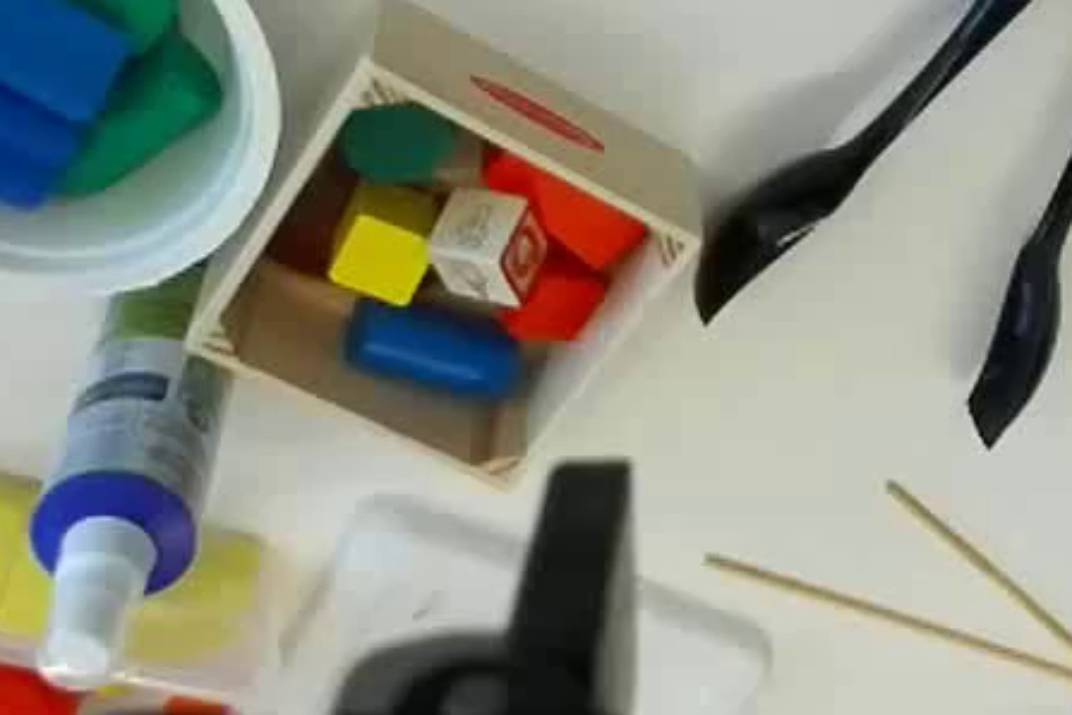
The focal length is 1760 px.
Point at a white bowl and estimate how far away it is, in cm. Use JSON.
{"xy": [113, 241], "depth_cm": 59.9}
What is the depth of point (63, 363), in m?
0.69
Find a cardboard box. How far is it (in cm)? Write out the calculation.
Pixel: (272, 313)
Endpoints: (364, 419), (557, 81)
Span in pixels = √((557 − 364)² + (419 − 81)²) = 389 px
Actual span ≈ 14.4 cm
Depth = focal length × actual span ÷ span in pixels = 1760 × 14.4 ÷ 389 = 65.2 cm
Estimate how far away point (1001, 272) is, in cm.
72.6
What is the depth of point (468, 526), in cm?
76.0
